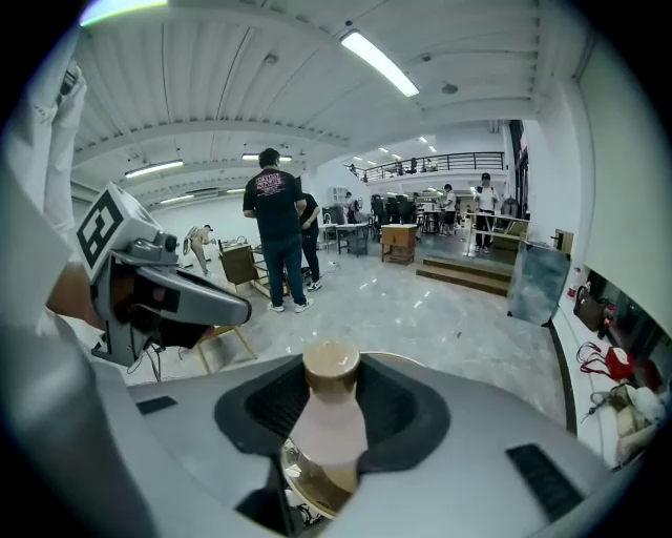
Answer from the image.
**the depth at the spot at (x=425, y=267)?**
97.7 in.

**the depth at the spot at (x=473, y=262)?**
85.2 in.

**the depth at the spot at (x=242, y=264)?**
86.8 in.

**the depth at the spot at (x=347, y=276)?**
105.2 in.

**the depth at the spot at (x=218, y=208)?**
180.2 in.

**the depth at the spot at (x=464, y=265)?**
84.2 in.

